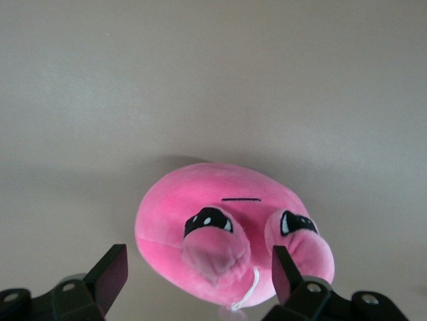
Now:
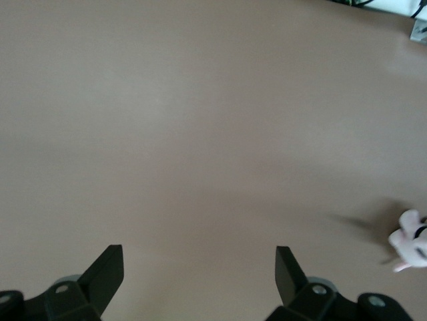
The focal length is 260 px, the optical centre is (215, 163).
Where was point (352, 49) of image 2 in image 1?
out of view
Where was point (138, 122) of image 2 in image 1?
[112, 159]
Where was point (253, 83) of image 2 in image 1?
[310, 89]
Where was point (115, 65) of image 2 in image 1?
[63, 53]
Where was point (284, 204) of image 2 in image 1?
[354, 278]
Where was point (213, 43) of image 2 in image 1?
[245, 19]
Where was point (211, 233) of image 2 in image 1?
out of view
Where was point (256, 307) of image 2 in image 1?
out of view
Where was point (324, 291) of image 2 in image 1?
on the gripper
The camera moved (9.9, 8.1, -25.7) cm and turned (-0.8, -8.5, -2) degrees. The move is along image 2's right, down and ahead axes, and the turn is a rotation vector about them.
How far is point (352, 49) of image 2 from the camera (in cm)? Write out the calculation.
Same point in image 1: out of view, so can't triangulate
Depth by eye ≈ 56.6 cm
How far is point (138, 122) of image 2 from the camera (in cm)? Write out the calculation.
Same point in image 1: (112, 159)
Lens distortion: small
With the camera's turn undone = (112, 159) rotated by (0.8, 8.5, 2) degrees = (155, 153)
Shift in y = 153 − 122 = 31 px
Pixels from centre = 153 − 163 = -10 px
Depth = (focal length × move down − pixels from centre × move ahead) / shift = (260 × 8.1 − (-10) × (-25.7)) / 31 = (2106 − 257) / 31 = 1849 / 31 = 59.6 cm
